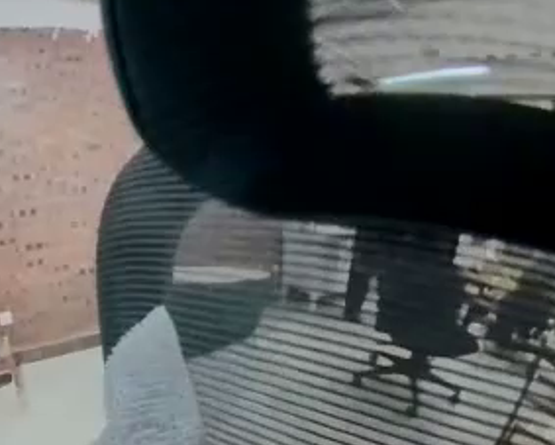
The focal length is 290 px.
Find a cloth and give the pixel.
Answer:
[148,412]

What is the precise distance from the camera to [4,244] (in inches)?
56.70

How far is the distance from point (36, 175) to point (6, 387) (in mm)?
1392

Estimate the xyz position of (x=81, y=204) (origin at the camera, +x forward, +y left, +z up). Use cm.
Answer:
(182.4, 133.5, 20.1)

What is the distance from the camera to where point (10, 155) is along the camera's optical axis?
4.891 ft

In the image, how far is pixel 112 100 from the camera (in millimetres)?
1988

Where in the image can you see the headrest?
[424, 24]

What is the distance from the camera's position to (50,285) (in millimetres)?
1640

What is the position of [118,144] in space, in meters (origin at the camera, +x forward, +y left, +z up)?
(2.023, 1.105, 0.634)

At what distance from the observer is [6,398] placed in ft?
3.171

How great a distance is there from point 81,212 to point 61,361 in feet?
3.696

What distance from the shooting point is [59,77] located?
1.721m

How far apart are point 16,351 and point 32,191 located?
1.174 metres

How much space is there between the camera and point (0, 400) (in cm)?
93.7

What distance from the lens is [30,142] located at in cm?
158.5
